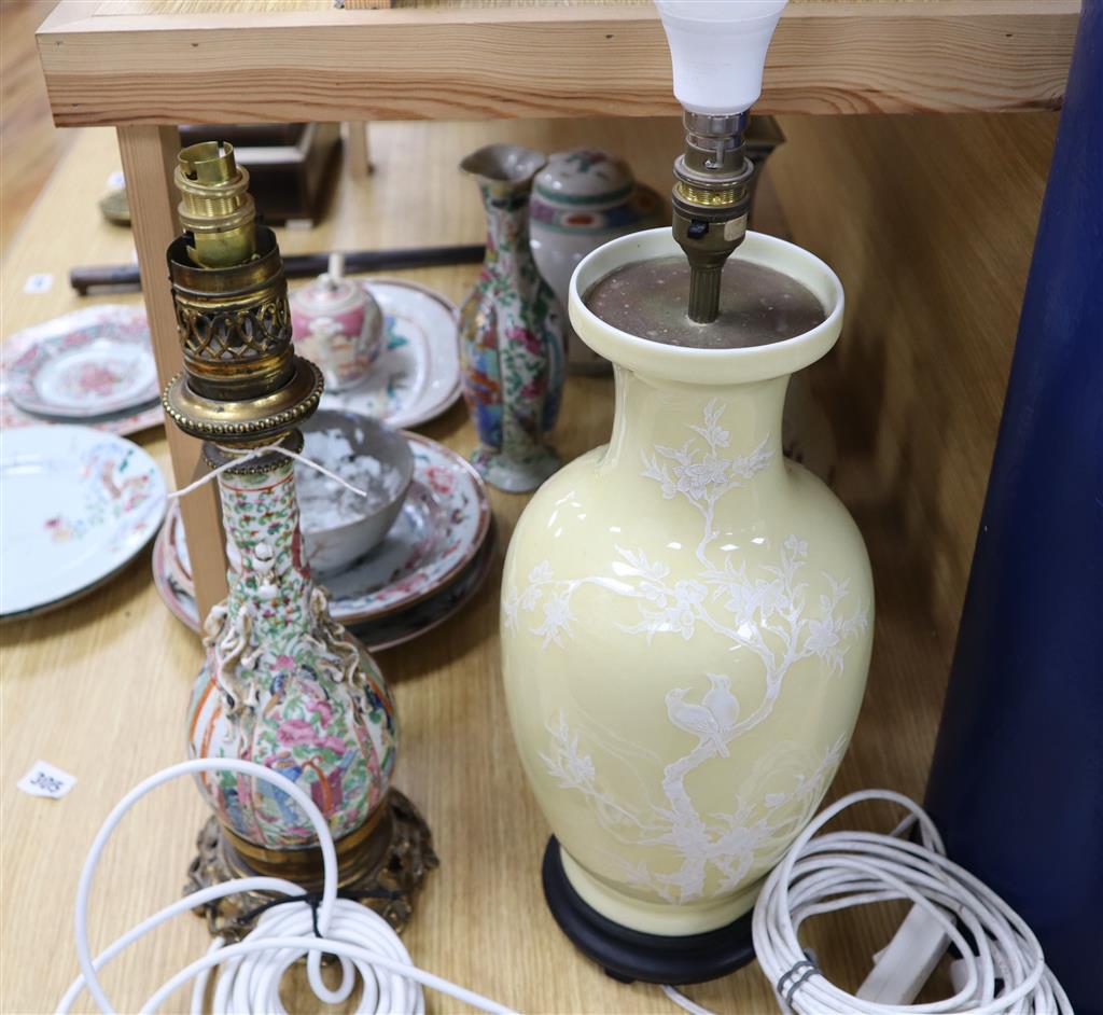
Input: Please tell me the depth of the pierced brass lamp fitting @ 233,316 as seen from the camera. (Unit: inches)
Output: Close to 37.6 inches.
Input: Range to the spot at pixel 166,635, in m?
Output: It's roughly 1.327 meters from the lens.
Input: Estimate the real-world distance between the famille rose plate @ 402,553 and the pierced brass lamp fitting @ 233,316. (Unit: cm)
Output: Straight line: 39.6 centimeters.
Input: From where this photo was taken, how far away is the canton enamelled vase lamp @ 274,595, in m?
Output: Its depth is about 1.034 meters.
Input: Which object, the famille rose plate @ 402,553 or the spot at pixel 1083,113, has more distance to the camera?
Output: The famille rose plate @ 402,553, by depth.
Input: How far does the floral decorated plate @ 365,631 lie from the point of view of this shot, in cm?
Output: Somewhere near 127.0 centimeters.
